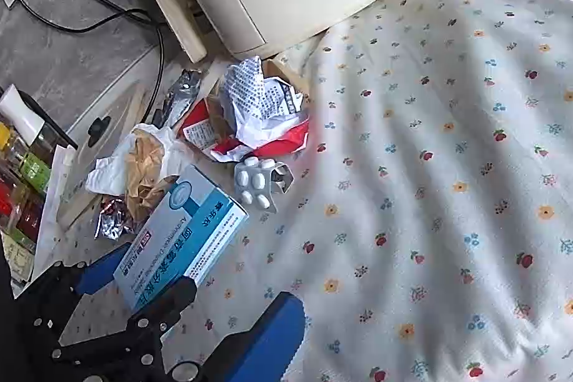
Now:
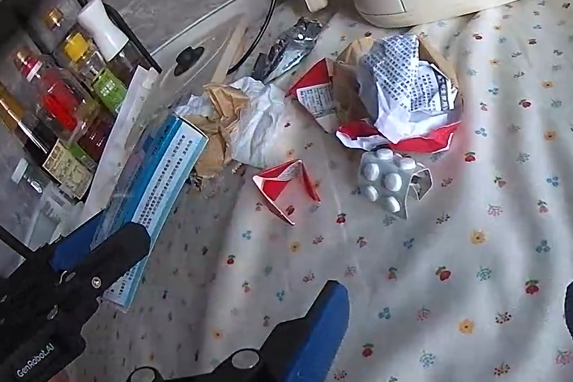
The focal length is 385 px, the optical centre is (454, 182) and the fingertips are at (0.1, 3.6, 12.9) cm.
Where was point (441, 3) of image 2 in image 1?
[295, 29]
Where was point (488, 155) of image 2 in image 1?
[337, 142]
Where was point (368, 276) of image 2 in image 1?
[253, 266]
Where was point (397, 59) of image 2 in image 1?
[245, 78]
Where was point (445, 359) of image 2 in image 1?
[319, 318]
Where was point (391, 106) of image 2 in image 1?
[245, 118]
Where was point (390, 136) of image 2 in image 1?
[250, 144]
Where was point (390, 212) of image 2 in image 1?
[263, 209]
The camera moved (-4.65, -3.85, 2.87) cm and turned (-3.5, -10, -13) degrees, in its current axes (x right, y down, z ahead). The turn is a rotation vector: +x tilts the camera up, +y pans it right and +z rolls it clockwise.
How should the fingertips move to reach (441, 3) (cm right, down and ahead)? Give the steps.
Same point in image 1: (295, 29)
Lens distortion: too large to triangulate
Depth ≈ 31.2 cm
Right of the camera ≈ -1.1 cm
Down from the camera ≈ -15.7 cm
Offset = (right, down, depth) - fingertips = (-1.1, -15.7, 31.2) - (0.1, 3.6, 12.9) = (-1.2, -19.3, 18.3) cm
Between the fingers? no
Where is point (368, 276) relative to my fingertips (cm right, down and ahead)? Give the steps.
Same point in image 1: (253, 266)
Lens distortion: large, but it has little effect on this depth
With the camera's turn undone = (253, 266) rotated by (3.5, 10, 13) degrees = (323, 200)
Shift in y = 200 - 276 = -76 px
Pixels from centre = 200 - 182 = 18 px
Depth = (focal length · move down - pixels from centre · move ahead) / shift = (385 · (-3.85) - 18 · 2.87) / (-76) = (-1482.25 - 51.66) / (-76) = -1533.91 / (-76) = 20.2 cm
Right of the camera ≈ -4.7 cm
Down from the camera ≈ 5.1 cm
Offset = (right, down, depth) - fingertips = (-4.7, 5.1, 20.2) - (0.1, 3.6, 12.9) = (-4.8, 1.5, 7.3) cm
Between the fingers? no
